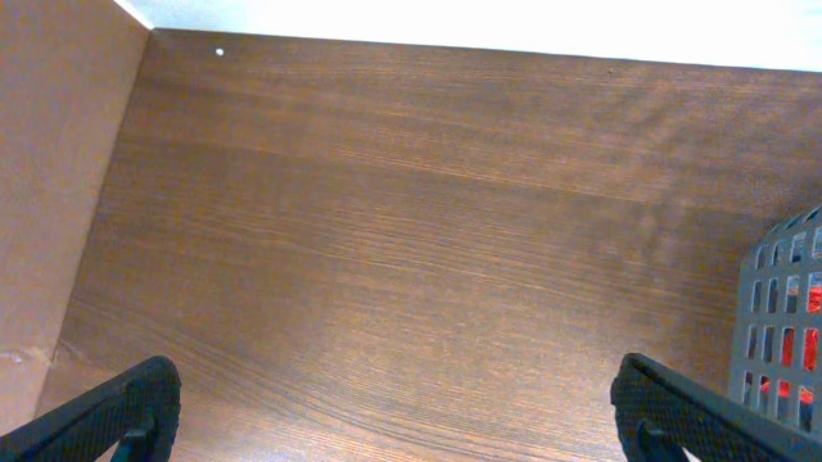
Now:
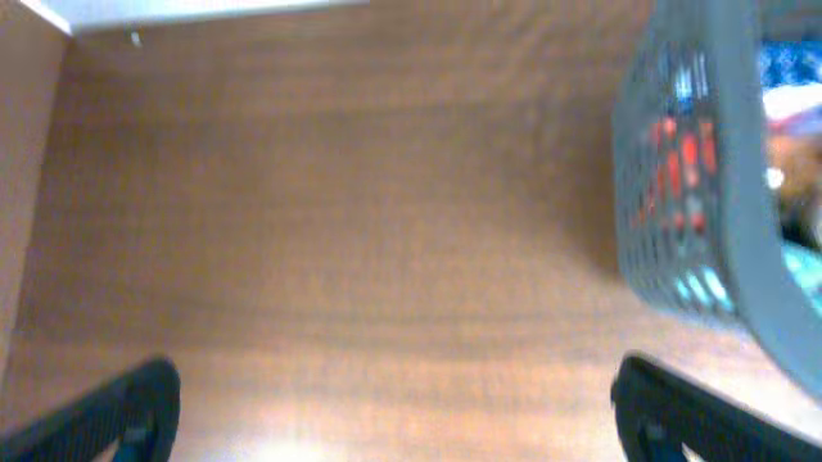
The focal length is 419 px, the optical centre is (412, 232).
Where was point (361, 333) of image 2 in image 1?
[422, 428]
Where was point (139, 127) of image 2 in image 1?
[210, 149]
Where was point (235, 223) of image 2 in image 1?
[301, 278]
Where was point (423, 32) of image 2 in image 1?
[537, 102]
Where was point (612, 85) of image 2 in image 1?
[745, 205]
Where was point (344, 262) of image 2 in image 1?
[414, 346]
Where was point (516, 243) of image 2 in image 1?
[609, 365]
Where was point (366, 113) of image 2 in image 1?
[461, 183]
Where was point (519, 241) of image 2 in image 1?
[612, 364]
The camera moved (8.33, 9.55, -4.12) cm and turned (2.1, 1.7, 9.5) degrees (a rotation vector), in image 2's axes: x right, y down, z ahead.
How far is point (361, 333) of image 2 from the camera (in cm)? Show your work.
Match in image 1: (422, 428)
Lens distortion: small
With the camera's turn undone = (422, 428) rotated by (-2.1, -1.7, -9.5) degrees = (444, 443)
Disparity in y = 443 - 333 = 110 px
Pixels from centre = 443 - 232 = 211 px
Depth = (focal length * move down - pixels from centre * move ahead) / disparity = (419 * 9.55 - 211 * (-4.12)) / 110 = (4001.45 - (-869.32)) / 110 = 4870.77 / 110 = 44.3 cm
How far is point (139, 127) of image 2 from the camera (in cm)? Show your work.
Match in image 1: (210, 149)
Lens distortion: small
With the camera's turn undone = (210, 149) rotated by (-2.1, -1.7, -9.5) degrees = (186, 199)
Disparity in y = 199 - 127 = 72 px
Pixels from centre = 199 - 232 = -33 px
Depth = (focal length * move down - pixels from centre * move ahead) / disparity = (419 * 9.55 - (-33) * (-4.12)) / 72 = (4001.45 - 135.96) / 72 = 3865.49 / 72 = 53.7 cm
